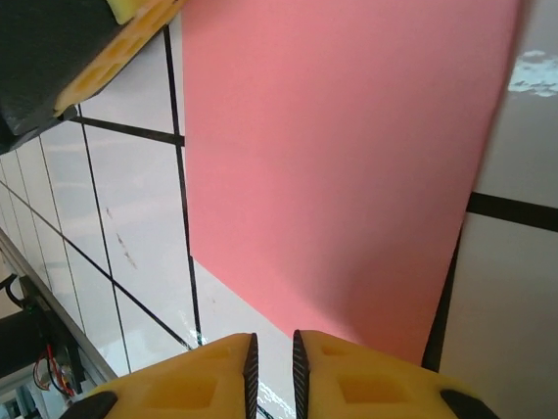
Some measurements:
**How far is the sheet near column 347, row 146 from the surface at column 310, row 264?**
3.6 centimeters

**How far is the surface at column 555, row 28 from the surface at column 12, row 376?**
53.8 centimeters

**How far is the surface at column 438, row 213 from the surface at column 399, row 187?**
1.0 centimeters

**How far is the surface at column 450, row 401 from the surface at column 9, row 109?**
10.1 centimeters

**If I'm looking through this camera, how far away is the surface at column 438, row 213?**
7.8 centimeters

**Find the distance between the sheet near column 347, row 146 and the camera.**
8.9 centimeters

